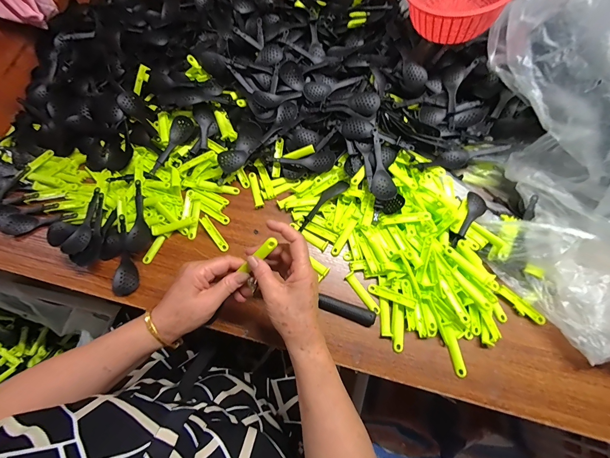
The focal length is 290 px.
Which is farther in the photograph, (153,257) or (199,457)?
(153,257)

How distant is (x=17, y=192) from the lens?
1.778 ft

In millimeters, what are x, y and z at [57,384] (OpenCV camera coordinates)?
(-267, 168, 319)

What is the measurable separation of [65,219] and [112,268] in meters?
0.128

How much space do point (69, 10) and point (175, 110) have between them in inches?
14.12

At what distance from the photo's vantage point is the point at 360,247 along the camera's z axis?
49.5 centimetres

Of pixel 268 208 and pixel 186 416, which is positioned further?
pixel 268 208

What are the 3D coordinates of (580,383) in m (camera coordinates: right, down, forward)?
(0.395, 0.221, 0.423)

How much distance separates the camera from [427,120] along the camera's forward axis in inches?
21.63

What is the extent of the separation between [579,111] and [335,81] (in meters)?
0.386

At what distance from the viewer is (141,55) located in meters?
0.624

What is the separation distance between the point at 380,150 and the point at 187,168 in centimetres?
34.9

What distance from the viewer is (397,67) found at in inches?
22.30

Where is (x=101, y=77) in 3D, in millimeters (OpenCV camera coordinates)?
(-420, -312, 609)

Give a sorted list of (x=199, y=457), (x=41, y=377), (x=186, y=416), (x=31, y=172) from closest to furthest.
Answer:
1. (x=199, y=457)
2. (x=186, y=416)
3. (x=41, y=377)
4. (x=31, y=172)

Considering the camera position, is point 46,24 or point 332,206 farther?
point 46,24

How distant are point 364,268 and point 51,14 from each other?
796 millimetres

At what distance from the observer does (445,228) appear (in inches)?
18.49

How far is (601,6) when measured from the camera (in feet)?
1.301

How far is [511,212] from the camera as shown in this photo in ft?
1.630

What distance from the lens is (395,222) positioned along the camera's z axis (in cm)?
48.3

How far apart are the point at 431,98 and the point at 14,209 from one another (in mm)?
792

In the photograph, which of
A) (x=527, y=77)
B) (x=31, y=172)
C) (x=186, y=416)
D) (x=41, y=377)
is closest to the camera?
(x=186, y=416)
